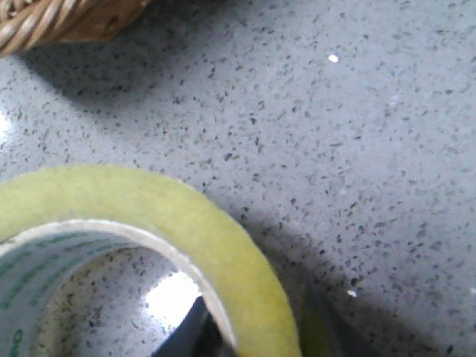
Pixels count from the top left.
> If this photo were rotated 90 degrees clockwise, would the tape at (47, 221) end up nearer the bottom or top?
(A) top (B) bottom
A
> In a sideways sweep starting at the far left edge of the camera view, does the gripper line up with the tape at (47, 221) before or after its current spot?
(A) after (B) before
B
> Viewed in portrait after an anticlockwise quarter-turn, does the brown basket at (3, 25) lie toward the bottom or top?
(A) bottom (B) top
A
